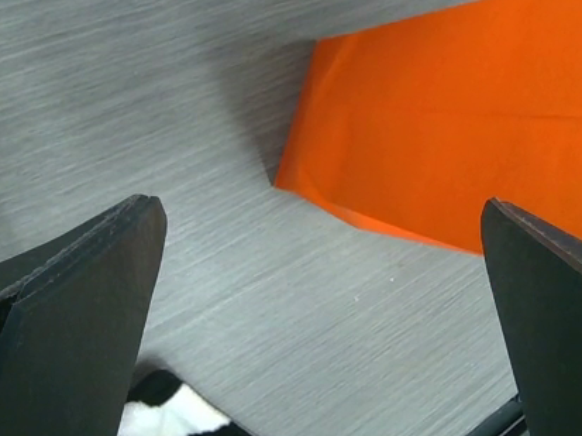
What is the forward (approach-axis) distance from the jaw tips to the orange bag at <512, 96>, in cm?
Around 6.8 centimeters to go.
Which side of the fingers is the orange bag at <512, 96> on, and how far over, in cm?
For the orange bag at <512, 96>: 7.3 centimeters to the right.
